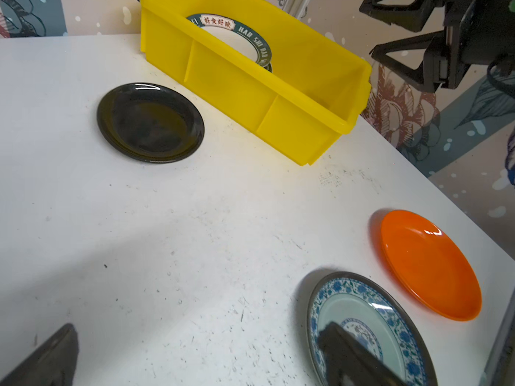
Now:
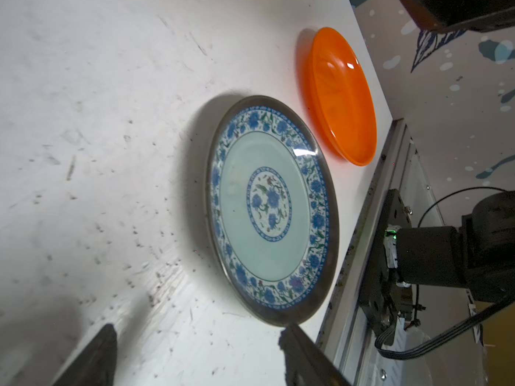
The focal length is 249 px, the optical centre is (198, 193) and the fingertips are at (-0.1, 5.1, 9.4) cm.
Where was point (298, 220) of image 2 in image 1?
[390, 364]
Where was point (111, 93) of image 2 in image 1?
[255, 278]
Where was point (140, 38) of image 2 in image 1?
[267, 249]
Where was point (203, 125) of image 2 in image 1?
[303, 291]
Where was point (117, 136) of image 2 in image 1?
[259, 300]
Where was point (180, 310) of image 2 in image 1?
out of view
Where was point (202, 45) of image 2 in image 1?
[299, 244]
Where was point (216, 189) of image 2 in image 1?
[315, 332]
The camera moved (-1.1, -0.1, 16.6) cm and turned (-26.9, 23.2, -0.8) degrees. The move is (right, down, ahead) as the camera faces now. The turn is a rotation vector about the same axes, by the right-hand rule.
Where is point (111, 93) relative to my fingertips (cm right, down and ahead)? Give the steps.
Match in image 1: (255, 278)
Lens distortion: small, but non-square pixels can throw off triangulation
Estimated depth ≈ 12.8 cm
Right of the camera ≈ -4.5 cm
Down from the camera ≈ -4.8 cm
Offset = (right, down, depth) − fingertips = (-4.5, -4.8, 12.8) − (-0.1, 5.1, 9.4) = (-4.4, -9.9, 3.4) cm
If I closed now, would that point be between the fingertips? no
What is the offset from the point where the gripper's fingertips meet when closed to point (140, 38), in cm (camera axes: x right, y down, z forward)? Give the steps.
Match in image 1: (267, 249)
Lens distortion: small, but non-square pixels can throw off triangulation
Estimated depth ≈ 14.3 cm
Right of the camera ≈ -3.3 cm
Down from the camera ≈ -8.3 cm
Offset = (right, down, depth) − fingertips = (-3.3, -8.3, 14.3) − (-0.1, 5.1, 9.4) = (-3.2, -13.4, 4.9) cm
If I closed now, would that point be between the fingertips? no
